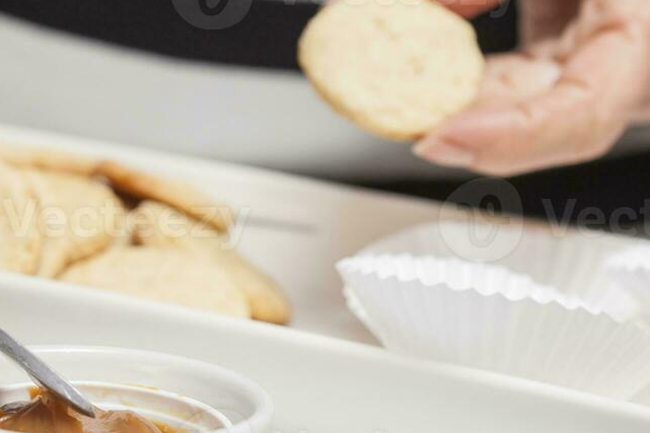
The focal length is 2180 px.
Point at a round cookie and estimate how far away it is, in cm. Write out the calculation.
Pixel: (161, 278)
Edge pixels: (66, 269), (243, 294)
Size in the image = sqrt((243 - 66)**2 + (294 - 269)**2) = 179 px
True size ~ 5.8 cm
Distance = focal length * true size / size in the image = 2180 * 5.8 / 179 = 70.6 cm
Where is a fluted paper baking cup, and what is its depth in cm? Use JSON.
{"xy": [503, 323], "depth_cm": 61.4}
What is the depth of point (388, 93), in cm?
74.6
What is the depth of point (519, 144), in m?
0.720
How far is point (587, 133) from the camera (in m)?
0.733
